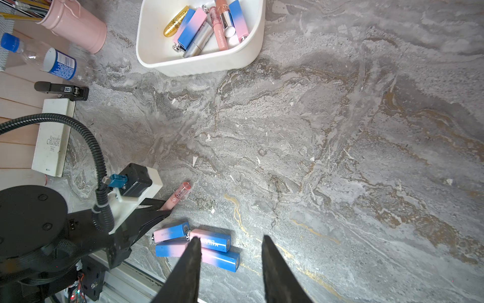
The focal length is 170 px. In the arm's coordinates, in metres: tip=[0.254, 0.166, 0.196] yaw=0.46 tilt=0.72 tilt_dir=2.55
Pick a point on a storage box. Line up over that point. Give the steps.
Storage box: pixel (199, 67)
Spot straight below the gripper: (279, 202)
Offset right in the image: about -0.126 m
Offset up in the image: about 0.213 m
Image right, in the arm's axes = (cos(yaw), sin(yaw)) = (cos(0.46), sin(0.46)) = (0.896, 0.444)
Image up, in the arm's axes = (-sin(yaw), cos(yaw)) = (-0.444, 0.896)
Move = offset right * image right + offset up * image up = -0.126 * (0.896, 0.444) + 0.213 * (-0.444, 0.896) = (-0.207, 0.135) m
Target = tip + move = (0.254, 0.166) + (-0.207, 0.135) = (0.047, 0.301) m
Distance to move = sqrt((-0.207)^2 + 0.135^2) = 0.247 m
Lined up before the move (within 0.02 m)? 0.247 >= 0.02, so no
